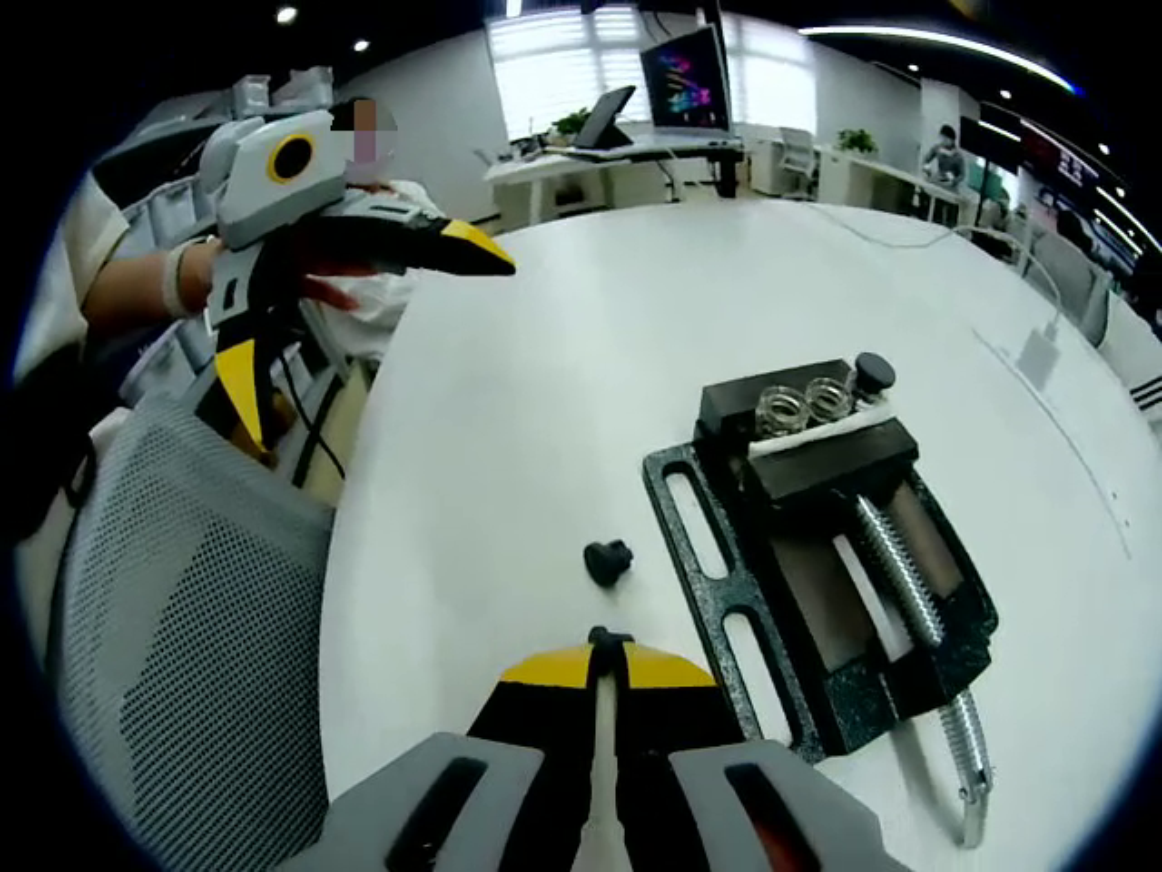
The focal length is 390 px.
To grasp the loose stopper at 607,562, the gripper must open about 1.9 centimetres.
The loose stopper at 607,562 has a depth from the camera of 14.2 centimetres.
